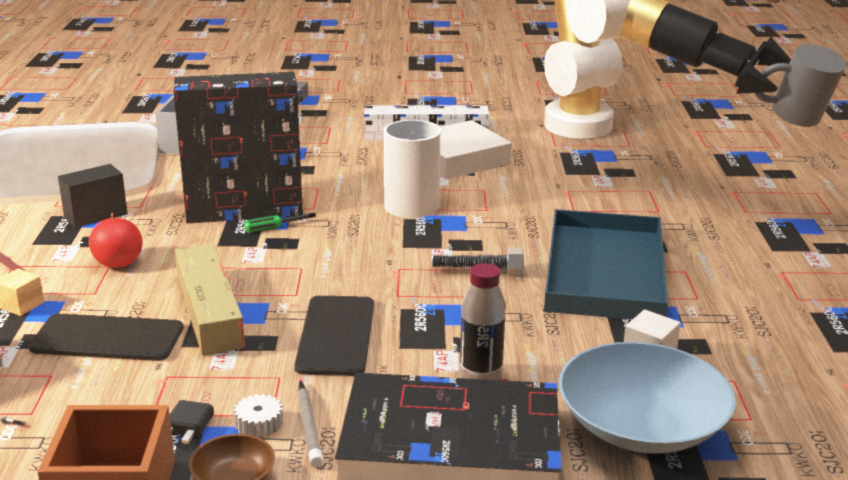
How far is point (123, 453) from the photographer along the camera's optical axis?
102.9 centimetres

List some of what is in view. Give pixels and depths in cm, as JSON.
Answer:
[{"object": "screwdriver", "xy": [272, 222], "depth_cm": 146.9}]

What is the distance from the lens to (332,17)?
239.7 cm

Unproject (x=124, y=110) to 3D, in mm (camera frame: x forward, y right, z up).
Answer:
(1874, -511, 221)

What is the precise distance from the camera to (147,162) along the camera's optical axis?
5.475 ft

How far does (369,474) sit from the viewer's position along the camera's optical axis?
3.287 ft

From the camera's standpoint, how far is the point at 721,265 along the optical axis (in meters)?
1.402

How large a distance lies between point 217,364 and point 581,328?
0.412 meters

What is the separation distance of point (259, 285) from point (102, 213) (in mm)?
293

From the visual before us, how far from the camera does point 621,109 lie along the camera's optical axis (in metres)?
1.905

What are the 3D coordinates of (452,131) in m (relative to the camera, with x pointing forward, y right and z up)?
(1.708, 0.044, 0.169)

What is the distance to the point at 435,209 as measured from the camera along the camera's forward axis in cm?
152.9

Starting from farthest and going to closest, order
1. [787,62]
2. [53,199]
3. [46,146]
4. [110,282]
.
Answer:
[46,146] → [53,199] → [787,62] → [110,282]

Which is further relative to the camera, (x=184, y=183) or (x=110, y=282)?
(x=184, y=183)

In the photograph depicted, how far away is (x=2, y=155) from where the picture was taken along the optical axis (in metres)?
1.687

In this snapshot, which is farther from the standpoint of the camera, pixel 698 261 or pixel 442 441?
pixel 698 261

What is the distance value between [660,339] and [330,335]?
1.184 ft

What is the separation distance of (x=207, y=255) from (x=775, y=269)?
2.332 ft
